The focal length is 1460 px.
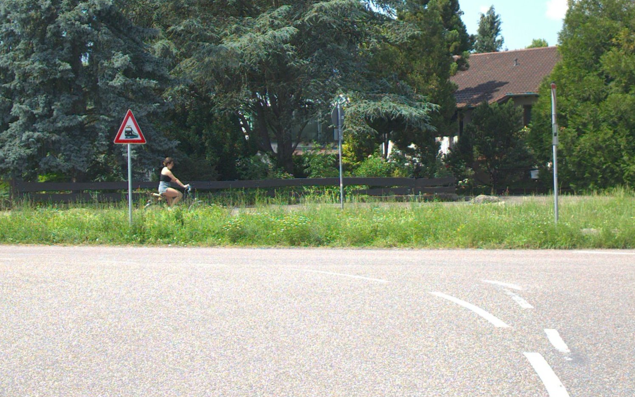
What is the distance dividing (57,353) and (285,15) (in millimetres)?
45177

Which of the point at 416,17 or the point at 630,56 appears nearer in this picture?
the point at 630,56

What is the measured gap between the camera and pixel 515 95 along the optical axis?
66.1 meters

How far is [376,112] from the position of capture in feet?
178

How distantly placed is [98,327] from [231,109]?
4376 centimetres

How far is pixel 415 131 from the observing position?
59895mm

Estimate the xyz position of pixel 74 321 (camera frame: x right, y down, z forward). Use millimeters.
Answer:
(-2103, 1057, 12620)

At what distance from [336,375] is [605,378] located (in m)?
1.78

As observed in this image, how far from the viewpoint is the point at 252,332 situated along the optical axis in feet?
39.4

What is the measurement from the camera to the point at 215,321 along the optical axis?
12.7 m

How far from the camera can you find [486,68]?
7417 cm

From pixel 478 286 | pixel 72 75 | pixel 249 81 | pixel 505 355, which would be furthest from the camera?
pixel 249 81

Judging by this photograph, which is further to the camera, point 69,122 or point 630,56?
point 630,56

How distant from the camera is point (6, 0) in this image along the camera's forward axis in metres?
51.2

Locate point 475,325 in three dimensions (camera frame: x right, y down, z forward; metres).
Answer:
(1.35, 1.08, 12.59)

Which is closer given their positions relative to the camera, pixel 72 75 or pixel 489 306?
pixel 489 306

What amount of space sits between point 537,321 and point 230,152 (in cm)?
4255

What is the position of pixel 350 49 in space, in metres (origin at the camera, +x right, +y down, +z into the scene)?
(1.28, -5.73, 56.41)

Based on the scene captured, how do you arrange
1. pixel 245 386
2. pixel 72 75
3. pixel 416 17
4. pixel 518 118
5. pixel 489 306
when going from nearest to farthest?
pixel 245 386 → pixel 489 306 → pixel 72 75 → pixel 518 118 → pixel 416 17

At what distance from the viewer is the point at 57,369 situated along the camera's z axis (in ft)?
33.0

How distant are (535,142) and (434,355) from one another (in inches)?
2114

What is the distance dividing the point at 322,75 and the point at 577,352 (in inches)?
1798

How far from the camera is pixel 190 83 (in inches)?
2000
